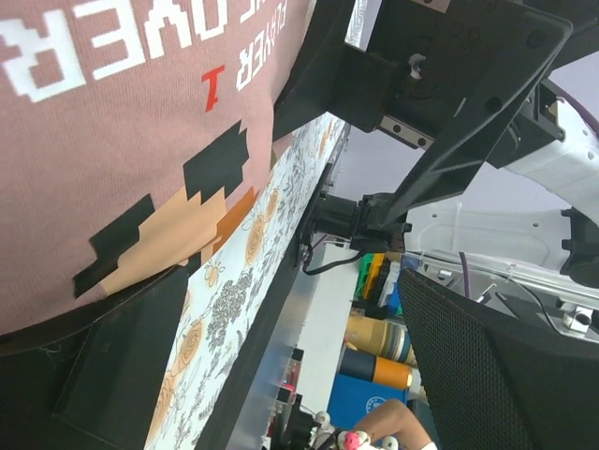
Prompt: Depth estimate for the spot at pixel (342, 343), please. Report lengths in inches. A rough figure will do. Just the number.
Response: 110

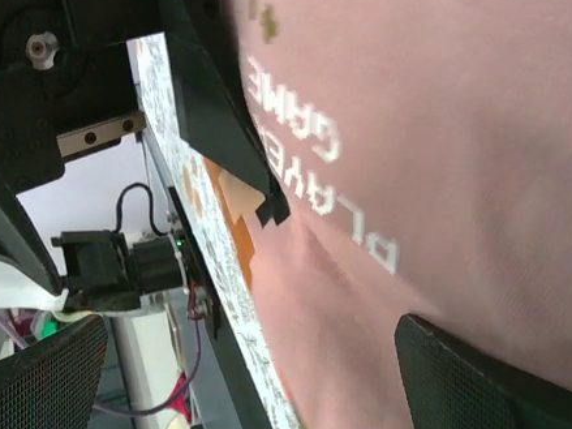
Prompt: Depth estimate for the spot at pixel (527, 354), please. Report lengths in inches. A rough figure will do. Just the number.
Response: 4

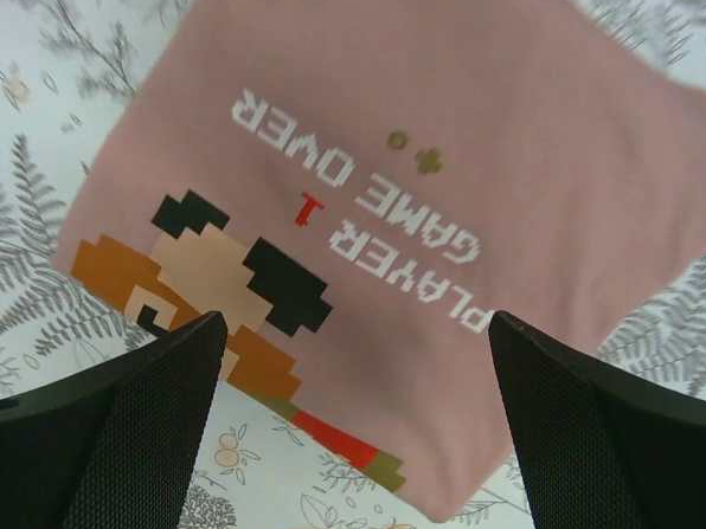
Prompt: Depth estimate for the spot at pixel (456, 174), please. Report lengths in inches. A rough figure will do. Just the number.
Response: 7

